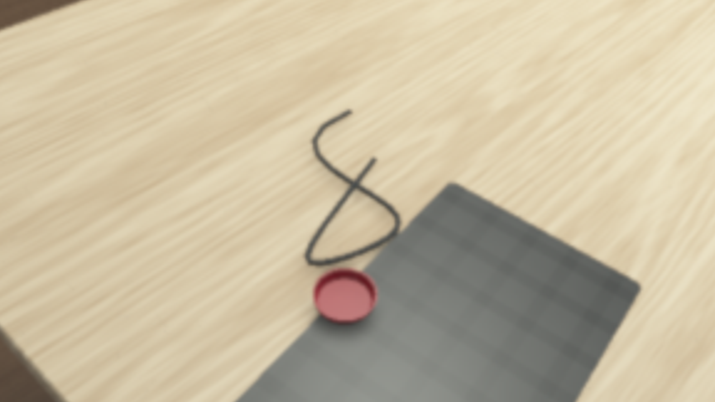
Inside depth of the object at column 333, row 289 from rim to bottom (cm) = 1.0
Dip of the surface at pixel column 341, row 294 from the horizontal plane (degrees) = 1
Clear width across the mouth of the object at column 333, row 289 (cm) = 4.9
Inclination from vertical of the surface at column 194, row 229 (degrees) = 90
